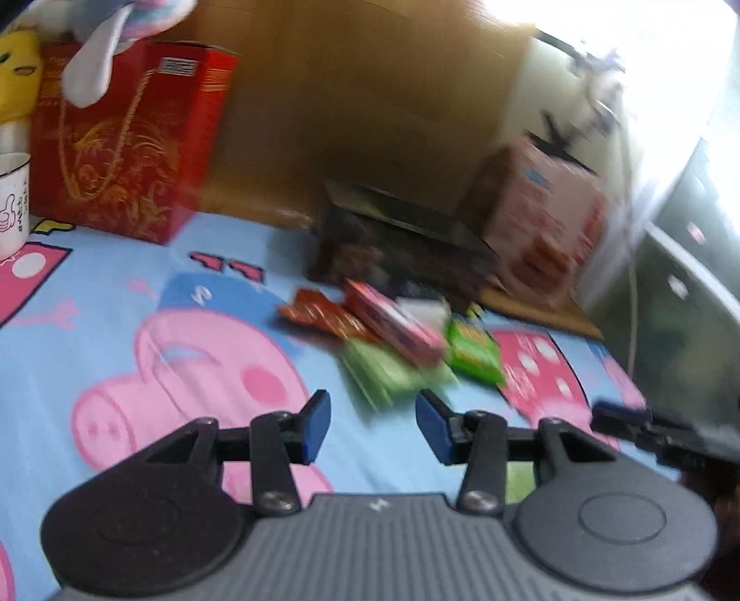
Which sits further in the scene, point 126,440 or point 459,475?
point 459,475

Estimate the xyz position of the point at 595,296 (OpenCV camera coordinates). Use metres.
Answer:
(0.480, -0.046, 0.654)

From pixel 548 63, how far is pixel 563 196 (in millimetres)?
219

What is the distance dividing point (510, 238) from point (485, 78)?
23.6 cm

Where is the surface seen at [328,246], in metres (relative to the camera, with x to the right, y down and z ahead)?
(-0.048, -0.068, 0.322)

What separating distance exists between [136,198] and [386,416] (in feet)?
0.980

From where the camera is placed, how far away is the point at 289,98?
13.25 inches

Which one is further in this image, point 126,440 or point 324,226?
point 324,226

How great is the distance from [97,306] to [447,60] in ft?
1.483

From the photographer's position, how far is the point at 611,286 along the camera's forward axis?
0.623 m

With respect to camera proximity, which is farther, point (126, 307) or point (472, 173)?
point (472, 173)

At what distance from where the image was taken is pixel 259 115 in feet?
1.117

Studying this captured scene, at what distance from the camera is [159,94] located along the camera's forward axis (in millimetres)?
200

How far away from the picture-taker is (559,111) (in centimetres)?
42.9

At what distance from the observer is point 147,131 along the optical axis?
218mm

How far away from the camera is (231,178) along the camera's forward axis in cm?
38.5

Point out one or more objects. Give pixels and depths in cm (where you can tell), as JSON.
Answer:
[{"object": "white mug", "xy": [12, 204]}, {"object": "orange wrapper", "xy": [319, 315], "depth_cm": 28.2}, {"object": "red box", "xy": [125, 139], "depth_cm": 21.4}]

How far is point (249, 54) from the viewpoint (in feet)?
0.937
